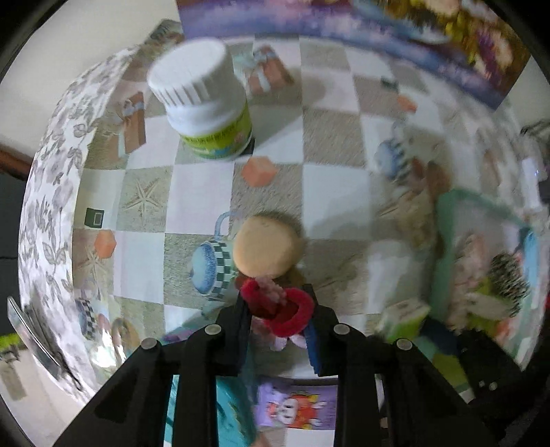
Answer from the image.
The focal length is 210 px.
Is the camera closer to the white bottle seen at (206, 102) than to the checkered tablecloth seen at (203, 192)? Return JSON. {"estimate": true}
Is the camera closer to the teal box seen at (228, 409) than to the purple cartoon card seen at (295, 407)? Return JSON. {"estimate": true}
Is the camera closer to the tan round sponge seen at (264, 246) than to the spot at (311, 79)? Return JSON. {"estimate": true}
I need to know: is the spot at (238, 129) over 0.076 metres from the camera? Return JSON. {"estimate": true}
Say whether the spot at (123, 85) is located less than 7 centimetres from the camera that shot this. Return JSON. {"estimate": false}
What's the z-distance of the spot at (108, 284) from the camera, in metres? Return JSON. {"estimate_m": 0.167}
